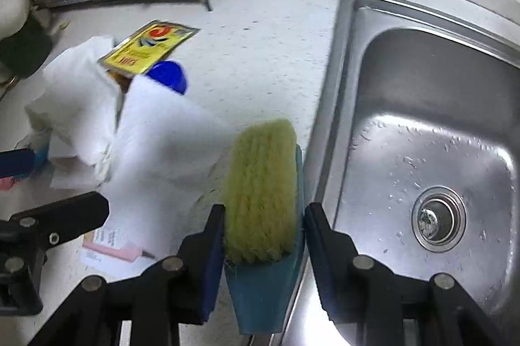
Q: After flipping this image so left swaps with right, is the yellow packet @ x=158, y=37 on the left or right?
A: right
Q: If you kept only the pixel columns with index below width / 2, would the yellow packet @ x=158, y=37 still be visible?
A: yes
